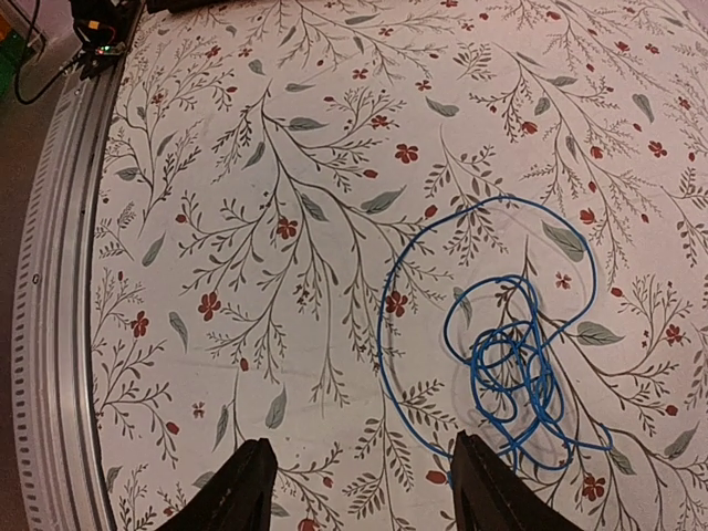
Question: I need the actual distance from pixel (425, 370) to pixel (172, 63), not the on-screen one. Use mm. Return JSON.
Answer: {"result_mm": 403}

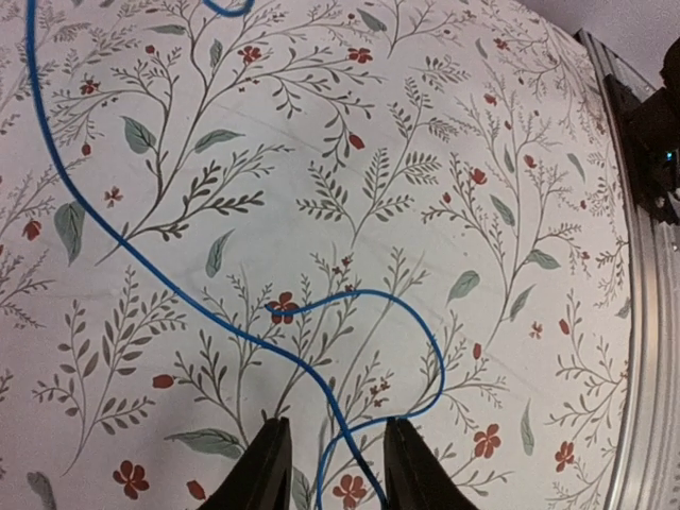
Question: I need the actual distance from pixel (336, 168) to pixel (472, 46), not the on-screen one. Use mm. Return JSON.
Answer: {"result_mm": 196}

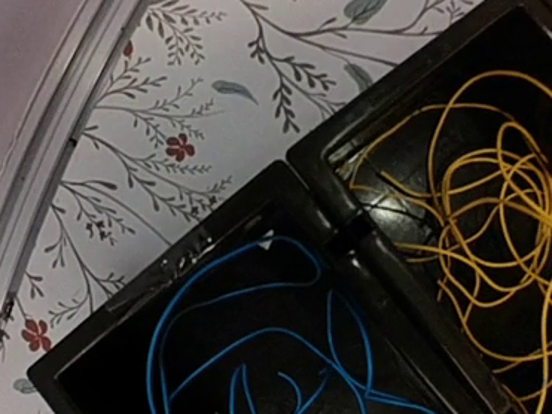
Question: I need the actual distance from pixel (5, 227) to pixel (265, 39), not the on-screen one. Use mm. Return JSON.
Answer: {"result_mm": 184}

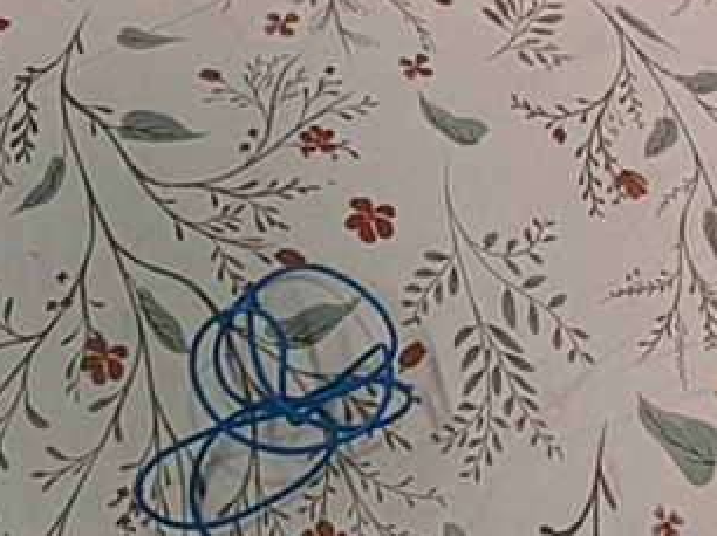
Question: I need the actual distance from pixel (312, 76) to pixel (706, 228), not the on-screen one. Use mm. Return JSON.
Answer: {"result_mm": 150}

